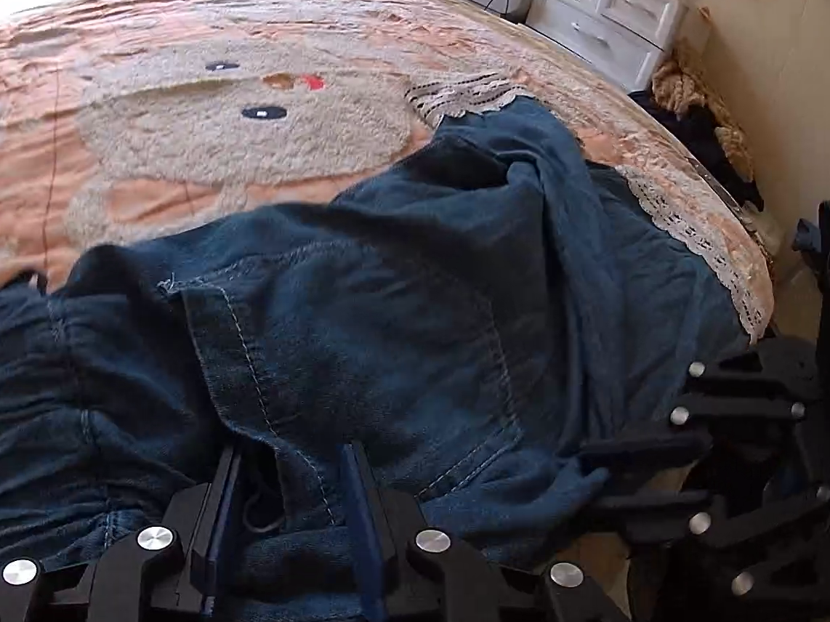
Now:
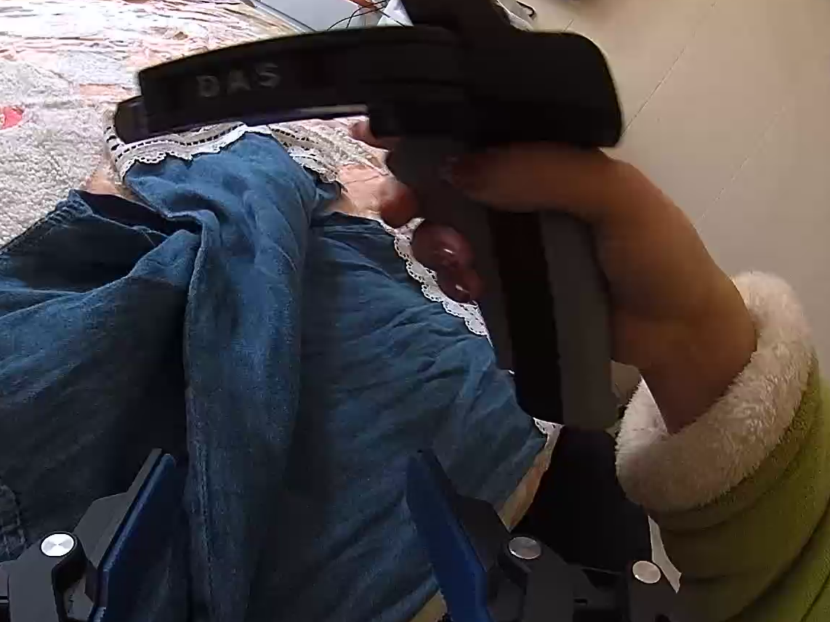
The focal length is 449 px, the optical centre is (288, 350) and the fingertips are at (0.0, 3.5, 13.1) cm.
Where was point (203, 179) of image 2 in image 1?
[502, 129]
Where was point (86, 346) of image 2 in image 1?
[518, 214]
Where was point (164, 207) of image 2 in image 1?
[490, 147]
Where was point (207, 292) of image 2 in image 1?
[558, 197]
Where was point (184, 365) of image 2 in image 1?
[556, 238]
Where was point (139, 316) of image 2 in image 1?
[535, 204]
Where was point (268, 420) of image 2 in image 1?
[610, 278]
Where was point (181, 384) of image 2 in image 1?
[554, 249]
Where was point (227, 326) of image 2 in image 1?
[571, 221]
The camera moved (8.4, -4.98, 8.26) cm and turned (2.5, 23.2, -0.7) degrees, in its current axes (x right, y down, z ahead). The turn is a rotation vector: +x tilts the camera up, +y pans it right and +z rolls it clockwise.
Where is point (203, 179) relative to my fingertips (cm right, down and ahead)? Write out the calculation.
Same point in image 1: (502, 129)
Lens distortion: too large to triangulate
Depth by eye ≈ 22.1 cm
Right of the camera ≈ -4.4 cm
Down from the camera ≈ -9.0 cm
From the fingertips = (right, down, depth) - fingertips = (-4.4, -9.0, 22.1) - (0.0, 3.5, 13.1) = (-4.4, -12.5, 9.0) cm
Would the fingertips close on that exact spot? no
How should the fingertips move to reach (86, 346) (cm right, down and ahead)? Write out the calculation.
Same point in image 1: (518, 214)
Lens distortion: too large to triangulate
Depth by eye ≈ 12.3 cm
Right of the camera ≈ -6.0 cm
Down from the camera ≈ -0.1 cm
From the fingertips = (right, down, depth) - fingertips = (-6.0, -0.1, 12.3) - (0.0, 3.5, 13.1) = (-6.0, -3.6, -0.8) cm
Would the fingertips close on that exact spot? no
